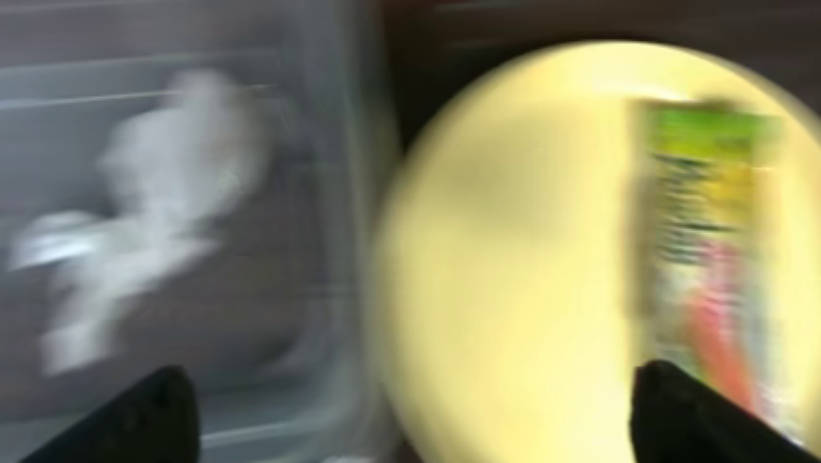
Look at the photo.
* **forward fingertip travel left to the plate located at (510, 308):** 11.9 cm
* **the plate located at (510, 308) left-right relation to gripper:** right
